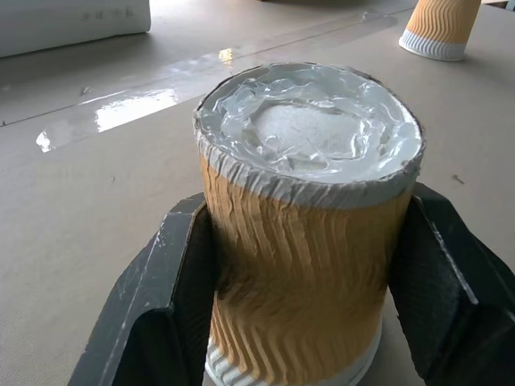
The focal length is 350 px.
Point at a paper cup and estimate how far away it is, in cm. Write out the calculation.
Position in the image: (438, 29)
Edges: (418, 1), (474, 19)
Apparent size = sqrt((474 - 418)^2 + (19 - 1)^2) = 59 px
Physical size ≈ 5.9 cm
Distance from the camera = focal length * physical size / apparent size = 350 * 5.9 / 59 = 35.0 cm
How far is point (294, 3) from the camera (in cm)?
50.2
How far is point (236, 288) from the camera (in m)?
0.081
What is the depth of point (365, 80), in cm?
9.8
